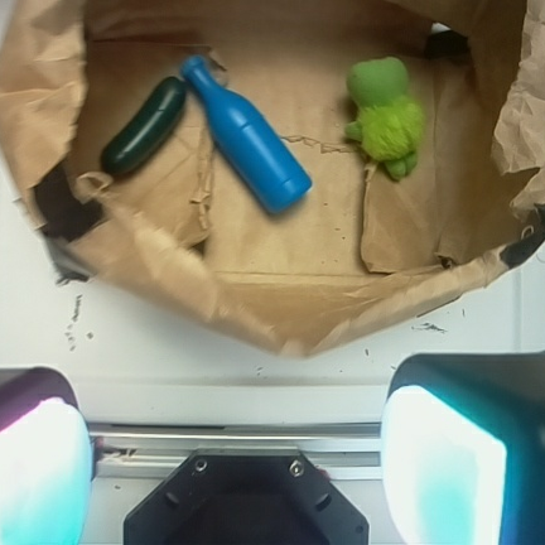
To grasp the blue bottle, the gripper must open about 3 centimetres.
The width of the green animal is 4 centimetres.
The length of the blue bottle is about 11 centimetres.
